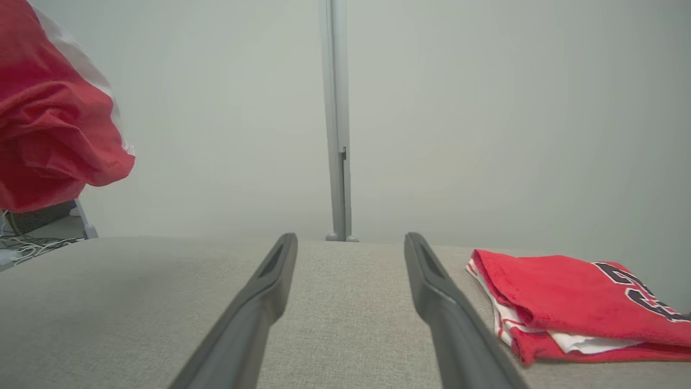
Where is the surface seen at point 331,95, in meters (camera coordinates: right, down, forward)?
(-0.033, -0.315, 0.688)

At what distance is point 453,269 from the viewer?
38.9cm

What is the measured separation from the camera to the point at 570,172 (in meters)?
0.637

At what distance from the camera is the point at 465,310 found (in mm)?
70

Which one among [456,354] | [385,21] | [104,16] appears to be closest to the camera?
[456,354]

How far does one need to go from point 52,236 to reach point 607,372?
2442mm

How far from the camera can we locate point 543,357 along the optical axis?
0.783 ft

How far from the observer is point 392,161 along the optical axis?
2.329ft

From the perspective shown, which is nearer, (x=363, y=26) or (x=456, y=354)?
(x=456, y=354)

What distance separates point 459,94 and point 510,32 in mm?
158

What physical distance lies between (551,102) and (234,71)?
78.9 centimetres

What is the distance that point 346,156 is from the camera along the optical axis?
0.729 meters

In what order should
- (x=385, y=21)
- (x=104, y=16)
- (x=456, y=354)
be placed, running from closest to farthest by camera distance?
(x=456, y=354), (x=385, y=21), (x=104, y=16)

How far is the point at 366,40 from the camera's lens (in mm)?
619

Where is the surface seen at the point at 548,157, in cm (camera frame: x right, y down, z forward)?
(49.7, -14.5, 63.5)

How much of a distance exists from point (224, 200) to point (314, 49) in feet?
1.698

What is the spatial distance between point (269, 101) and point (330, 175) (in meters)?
0.256

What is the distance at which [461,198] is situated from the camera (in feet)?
2.332

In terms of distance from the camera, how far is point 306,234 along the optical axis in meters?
0.850

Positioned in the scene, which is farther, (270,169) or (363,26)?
(270,169)

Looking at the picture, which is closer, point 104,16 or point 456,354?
point 456,354

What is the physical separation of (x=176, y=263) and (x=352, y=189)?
470 millimetres

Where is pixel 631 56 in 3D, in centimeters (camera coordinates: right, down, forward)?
(61.5, -34.3, 52.7)
